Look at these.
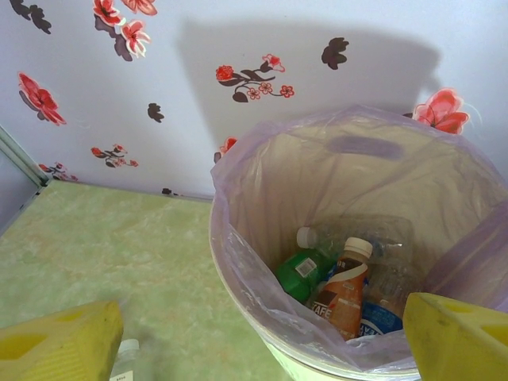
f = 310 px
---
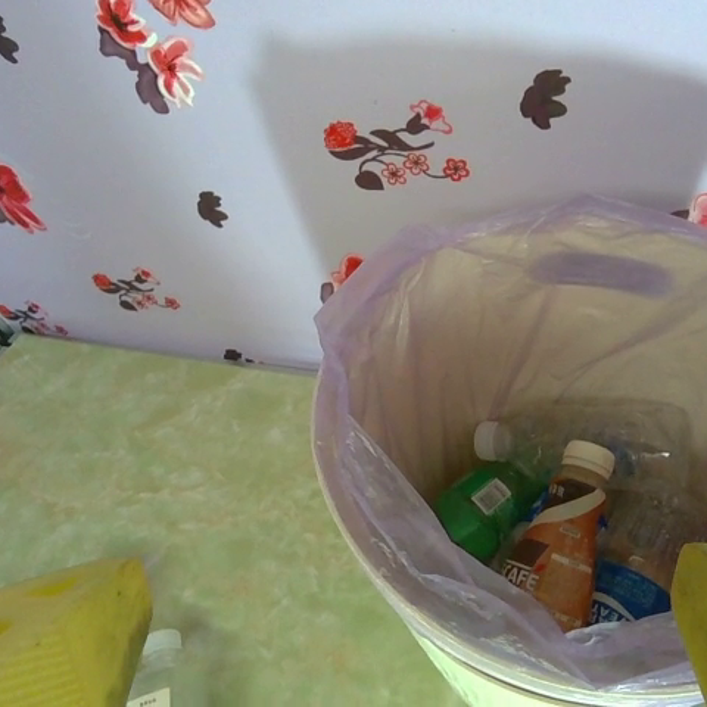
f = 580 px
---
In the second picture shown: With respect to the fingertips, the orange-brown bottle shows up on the right side of the frame.
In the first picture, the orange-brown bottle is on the right.
